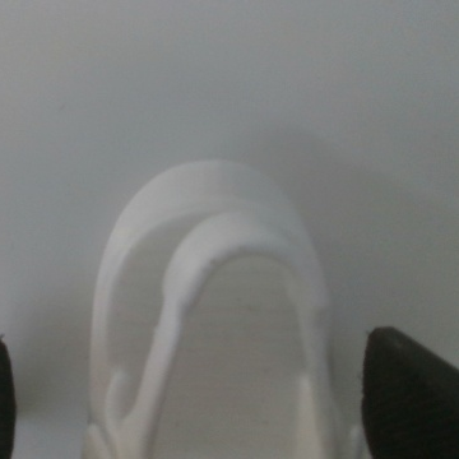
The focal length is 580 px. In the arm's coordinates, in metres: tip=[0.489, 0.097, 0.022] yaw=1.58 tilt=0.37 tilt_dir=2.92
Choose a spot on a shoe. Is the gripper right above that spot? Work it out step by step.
Shoe: at (207, 320)
Going straight down, the gripper lands at: (184, 352)
Gap right in the image ~ 0.006 m
Gap up in the image ~ 0.008 m
Image right, in the arm's axes = (cos(yaw), sin(yaw)) = (cos(1.58), sin(1.58)) = (-0.009, 1.000)
Image up, in the arm's axes = (-sin(yaw), cos(yaw)) = (-1.000, -0.009)
Move = gap right * image right + gap up * image up = 0.006 * (-0.009, 1.000) + 0.008 * (-1.000, -0.009) = (-0.008, 0.006) m
Goal = tip + move = (0.489, 0.097) + (-0.008, 0.006) = (0.481, 0.103) m
Distance to move = sqrt((-0.008)**2 + 0.006**2) = 0.010 m
Lined up (within 0.02 m)? 0.010 < 0.02, so yes
